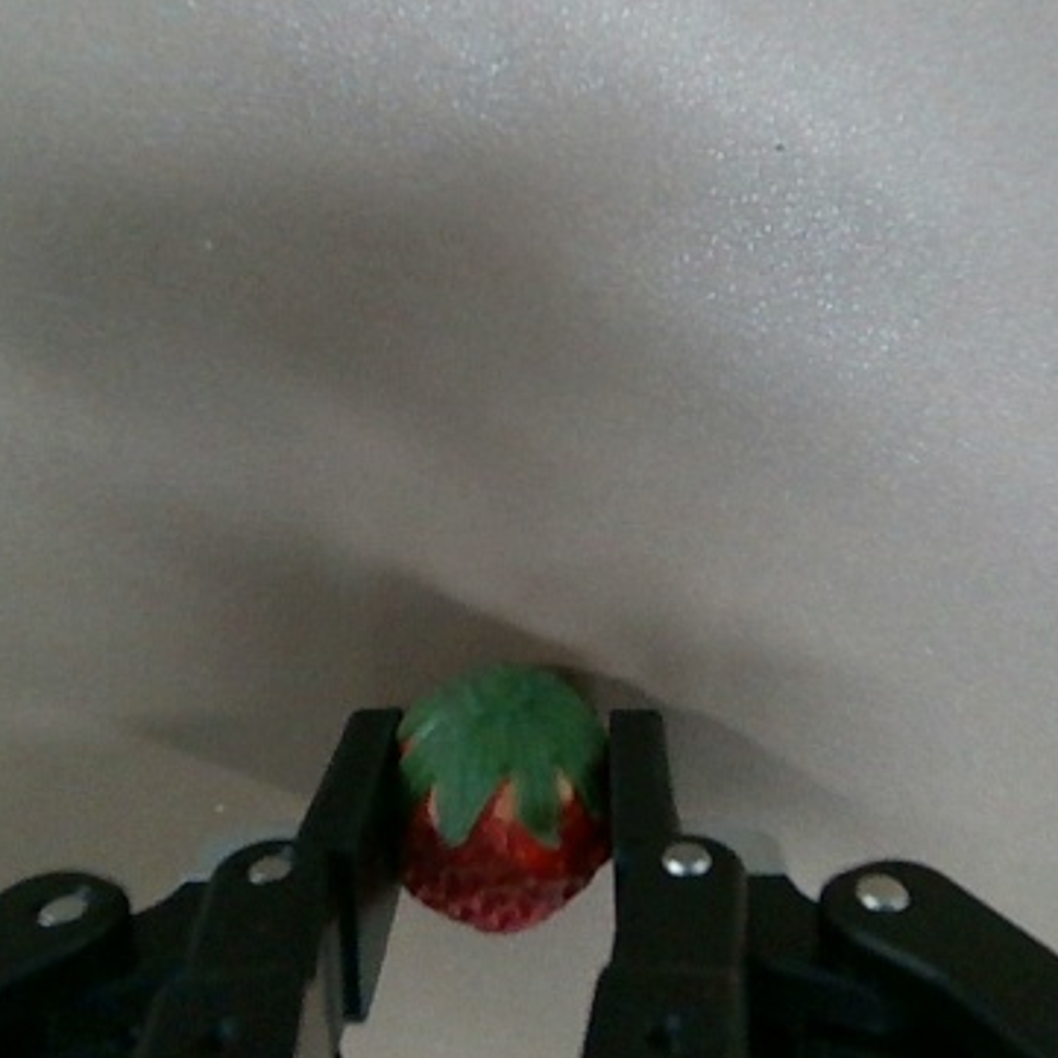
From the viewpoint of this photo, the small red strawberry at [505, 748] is 139mm away.
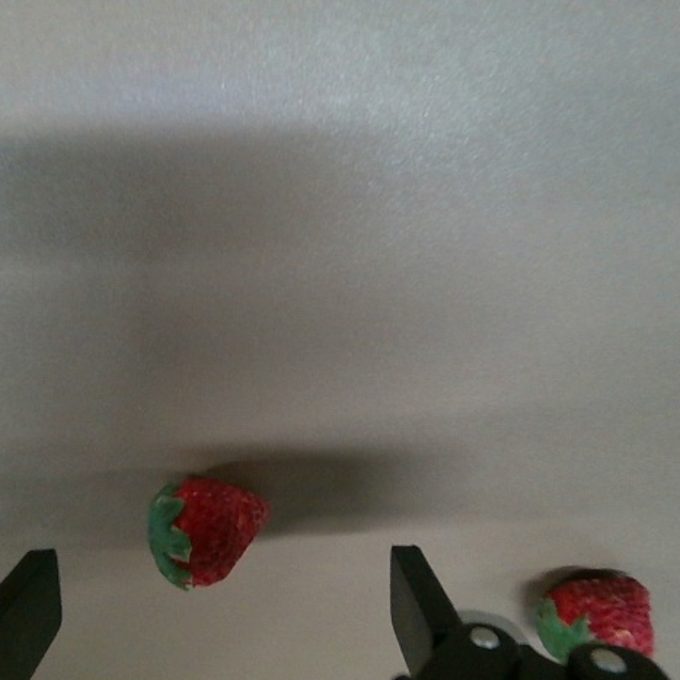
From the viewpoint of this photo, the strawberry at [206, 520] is 166mm away.
